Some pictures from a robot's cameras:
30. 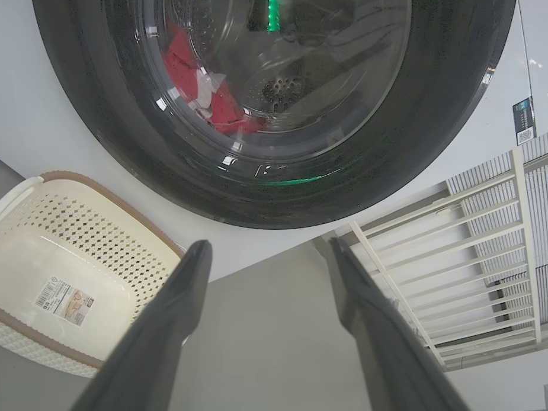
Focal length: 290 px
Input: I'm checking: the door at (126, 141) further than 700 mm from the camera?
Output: Nope
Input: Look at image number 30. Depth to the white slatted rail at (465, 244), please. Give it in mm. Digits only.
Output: 1607
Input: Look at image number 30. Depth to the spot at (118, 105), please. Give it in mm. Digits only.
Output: 357
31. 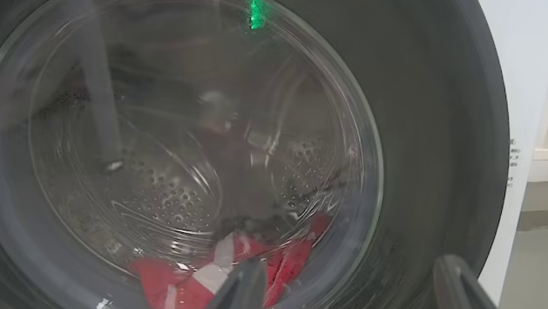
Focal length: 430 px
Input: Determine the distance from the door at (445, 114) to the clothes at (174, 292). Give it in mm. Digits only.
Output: 308
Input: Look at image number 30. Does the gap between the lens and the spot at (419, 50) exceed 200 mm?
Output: Yep
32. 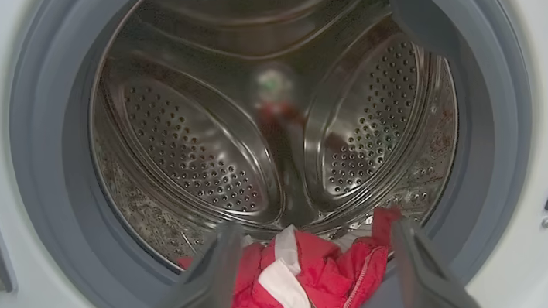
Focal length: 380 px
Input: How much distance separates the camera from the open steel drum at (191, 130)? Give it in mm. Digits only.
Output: 629
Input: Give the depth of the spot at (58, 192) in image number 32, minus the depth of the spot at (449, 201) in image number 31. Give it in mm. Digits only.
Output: -76
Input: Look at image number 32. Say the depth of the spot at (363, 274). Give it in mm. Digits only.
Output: 335
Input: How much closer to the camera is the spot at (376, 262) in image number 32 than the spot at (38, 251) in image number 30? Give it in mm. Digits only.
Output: 103
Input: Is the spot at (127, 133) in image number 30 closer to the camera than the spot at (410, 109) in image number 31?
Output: Nope
